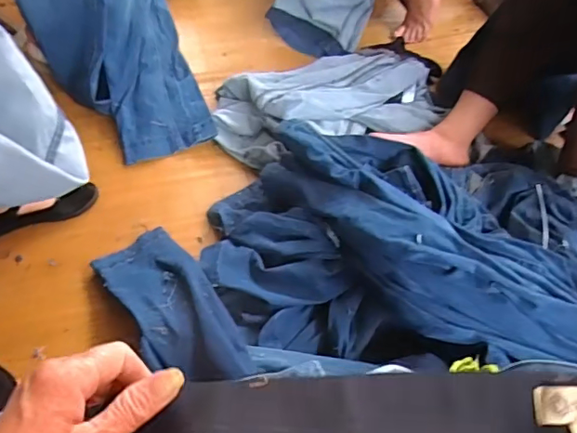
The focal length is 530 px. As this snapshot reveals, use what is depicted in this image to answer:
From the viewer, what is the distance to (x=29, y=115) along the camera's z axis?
0.656 m

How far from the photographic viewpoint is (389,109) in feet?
3.634

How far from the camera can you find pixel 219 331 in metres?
0.761

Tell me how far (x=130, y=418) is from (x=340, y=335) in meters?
0.521

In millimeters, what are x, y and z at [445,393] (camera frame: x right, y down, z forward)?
(98, 111, 333)

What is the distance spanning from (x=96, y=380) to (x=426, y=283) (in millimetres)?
525

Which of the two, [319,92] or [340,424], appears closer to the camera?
[340,424]

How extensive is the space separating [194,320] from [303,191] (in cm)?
27.6

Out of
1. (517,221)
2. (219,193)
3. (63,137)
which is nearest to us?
(63,137)

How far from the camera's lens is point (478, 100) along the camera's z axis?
1.049 metres

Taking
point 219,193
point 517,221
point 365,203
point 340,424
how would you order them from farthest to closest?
1. point 219,193
2. point 517,221
3. point 365,203
4. point 340,424

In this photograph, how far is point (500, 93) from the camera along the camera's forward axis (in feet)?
3.917

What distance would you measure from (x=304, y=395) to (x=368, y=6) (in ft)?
3.867

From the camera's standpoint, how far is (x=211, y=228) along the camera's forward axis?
3.223ft

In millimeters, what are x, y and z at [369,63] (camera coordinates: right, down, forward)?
(175, -331, 1152)

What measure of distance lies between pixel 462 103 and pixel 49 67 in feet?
2.832

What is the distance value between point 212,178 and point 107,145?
9.11 inches

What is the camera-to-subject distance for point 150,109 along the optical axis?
1.106 meters

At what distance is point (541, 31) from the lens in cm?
109.7

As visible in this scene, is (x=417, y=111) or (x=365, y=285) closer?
(x=365, y=285)

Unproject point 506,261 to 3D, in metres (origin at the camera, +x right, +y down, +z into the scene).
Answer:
(0.294, 0.061, 0.716)

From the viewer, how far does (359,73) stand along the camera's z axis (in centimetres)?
114.5

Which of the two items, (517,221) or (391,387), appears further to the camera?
(517,221)
